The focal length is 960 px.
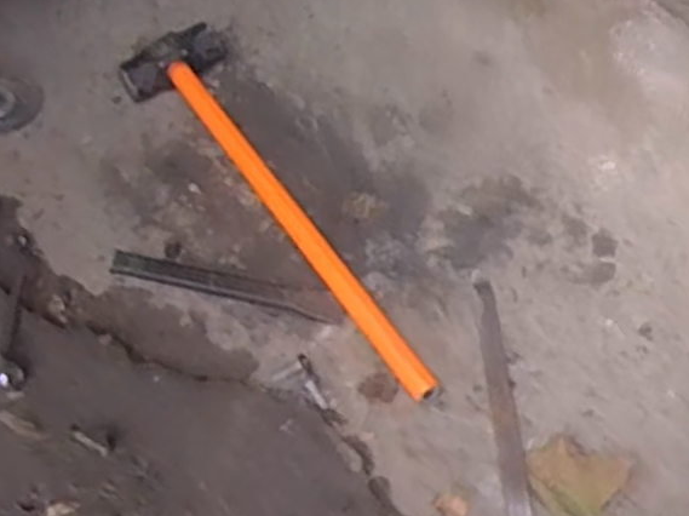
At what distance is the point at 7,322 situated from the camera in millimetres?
782

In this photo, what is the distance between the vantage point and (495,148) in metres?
0.893

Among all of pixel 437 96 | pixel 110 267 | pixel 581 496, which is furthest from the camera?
pixel 437 96

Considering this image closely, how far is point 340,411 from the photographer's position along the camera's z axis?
788mm

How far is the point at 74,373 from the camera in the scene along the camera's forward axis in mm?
778

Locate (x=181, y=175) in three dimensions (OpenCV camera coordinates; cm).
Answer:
(-14.4, -7.3, 85.0)

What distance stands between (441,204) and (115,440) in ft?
1.140

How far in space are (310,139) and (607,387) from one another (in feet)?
1.126

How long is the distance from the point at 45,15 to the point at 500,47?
42.6 centimetres

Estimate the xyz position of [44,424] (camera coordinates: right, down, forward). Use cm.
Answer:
(-23.9, 13.3, 76.9)

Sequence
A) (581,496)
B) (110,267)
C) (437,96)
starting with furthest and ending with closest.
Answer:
(437,96)
(110,267)
(581,496)

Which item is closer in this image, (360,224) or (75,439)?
(75,439)

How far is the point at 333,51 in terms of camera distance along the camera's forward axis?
0.938 m

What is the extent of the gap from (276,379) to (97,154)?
0.822 feet

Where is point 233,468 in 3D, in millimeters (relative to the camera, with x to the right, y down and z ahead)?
(-88, 165, 754)

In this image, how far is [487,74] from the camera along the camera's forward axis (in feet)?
3.058

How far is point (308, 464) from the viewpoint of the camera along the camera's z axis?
75.9 centimetres

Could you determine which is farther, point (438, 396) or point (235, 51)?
point (235, 51)

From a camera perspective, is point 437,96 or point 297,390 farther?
point 437,96

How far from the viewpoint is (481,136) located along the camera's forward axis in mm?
899

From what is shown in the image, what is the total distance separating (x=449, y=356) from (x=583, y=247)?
16.0 cm

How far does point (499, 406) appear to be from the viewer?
0.782 meters

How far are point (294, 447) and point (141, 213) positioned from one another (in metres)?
0.242
